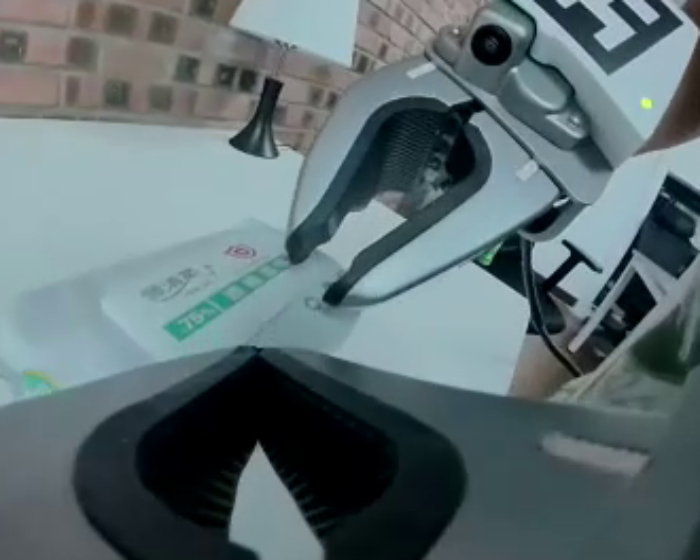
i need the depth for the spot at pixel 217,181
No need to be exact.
363 mm
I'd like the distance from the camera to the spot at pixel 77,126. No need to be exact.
300 mm
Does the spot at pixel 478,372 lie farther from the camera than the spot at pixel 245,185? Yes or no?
no
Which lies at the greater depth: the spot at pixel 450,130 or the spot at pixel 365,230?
the spot at pixel 365,230
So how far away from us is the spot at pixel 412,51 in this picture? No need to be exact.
877 mm
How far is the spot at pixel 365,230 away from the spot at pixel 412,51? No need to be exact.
796 mm
